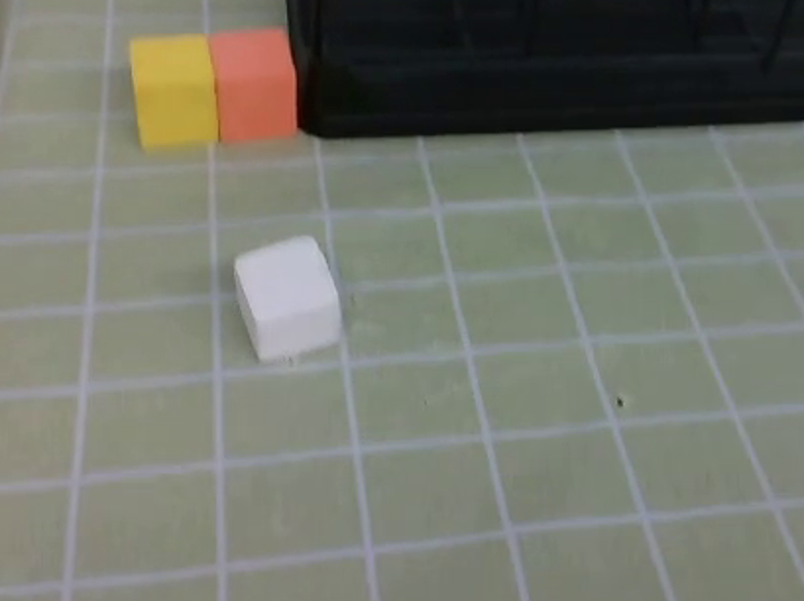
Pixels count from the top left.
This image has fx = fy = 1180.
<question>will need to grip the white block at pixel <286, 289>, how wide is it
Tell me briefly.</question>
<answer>roughly 0.035 m</answer>
